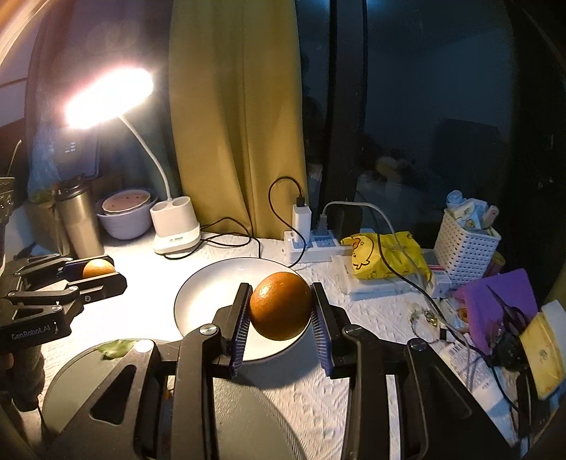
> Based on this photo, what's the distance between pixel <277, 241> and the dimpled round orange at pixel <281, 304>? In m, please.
0.342
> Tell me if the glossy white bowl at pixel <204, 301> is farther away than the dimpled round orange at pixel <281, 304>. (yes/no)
yes
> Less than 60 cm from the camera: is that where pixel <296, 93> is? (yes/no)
yes
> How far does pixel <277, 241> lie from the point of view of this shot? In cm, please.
43.8
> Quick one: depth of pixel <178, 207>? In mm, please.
393
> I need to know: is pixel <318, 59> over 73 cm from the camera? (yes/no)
no
